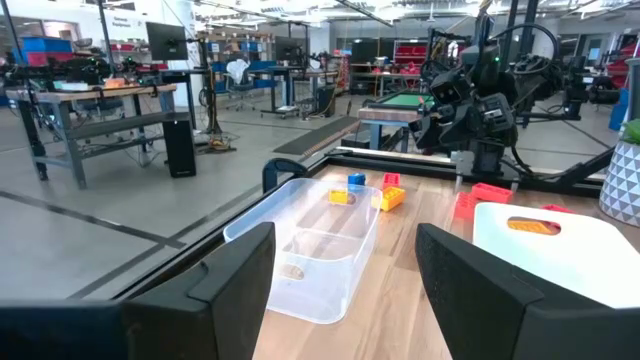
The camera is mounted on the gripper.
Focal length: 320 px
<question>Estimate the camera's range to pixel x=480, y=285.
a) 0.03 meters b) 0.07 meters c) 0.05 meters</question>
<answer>b)</answer>
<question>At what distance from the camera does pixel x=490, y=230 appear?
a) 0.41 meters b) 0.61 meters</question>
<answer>a)</answer>
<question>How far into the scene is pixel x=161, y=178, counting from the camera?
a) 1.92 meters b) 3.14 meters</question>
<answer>b)</answer>
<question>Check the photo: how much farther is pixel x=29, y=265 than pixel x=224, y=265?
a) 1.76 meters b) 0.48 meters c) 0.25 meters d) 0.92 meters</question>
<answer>a)</answer>
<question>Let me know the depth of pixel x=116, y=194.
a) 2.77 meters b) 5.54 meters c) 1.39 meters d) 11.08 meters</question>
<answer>a)</answer>
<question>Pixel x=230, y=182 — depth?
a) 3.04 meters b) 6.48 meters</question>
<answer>a)</answer>
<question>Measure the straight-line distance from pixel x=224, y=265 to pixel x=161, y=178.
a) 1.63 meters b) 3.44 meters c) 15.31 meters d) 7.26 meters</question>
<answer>b)</answer>
